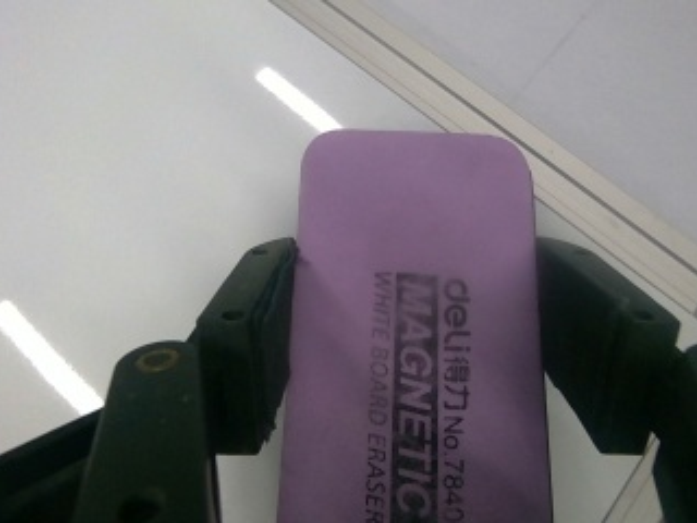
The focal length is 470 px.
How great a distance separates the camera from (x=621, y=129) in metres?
0.144

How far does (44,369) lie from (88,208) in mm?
43

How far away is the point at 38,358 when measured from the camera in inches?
4.82

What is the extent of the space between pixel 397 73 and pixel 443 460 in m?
0.109

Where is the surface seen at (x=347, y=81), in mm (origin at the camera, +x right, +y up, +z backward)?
(0, 54, -141)

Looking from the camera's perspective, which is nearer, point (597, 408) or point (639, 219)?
point (597, 408)

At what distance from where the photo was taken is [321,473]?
8.0cm

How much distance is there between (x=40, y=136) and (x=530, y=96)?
5.78 inches

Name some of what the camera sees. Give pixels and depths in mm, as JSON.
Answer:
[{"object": "purple eraser", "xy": [417, 327], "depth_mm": 82}]

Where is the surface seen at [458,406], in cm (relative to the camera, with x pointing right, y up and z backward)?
(1.9, -2.5, -8.0)

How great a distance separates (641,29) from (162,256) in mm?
170

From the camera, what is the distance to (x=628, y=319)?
0.219 ft

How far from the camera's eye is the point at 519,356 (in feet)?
0.267

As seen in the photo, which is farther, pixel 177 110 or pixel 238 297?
pixel 177 110

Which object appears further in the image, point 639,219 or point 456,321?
point 639,219

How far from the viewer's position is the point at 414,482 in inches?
3.10

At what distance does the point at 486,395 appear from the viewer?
0.080m

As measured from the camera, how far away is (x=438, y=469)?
79 millimetres
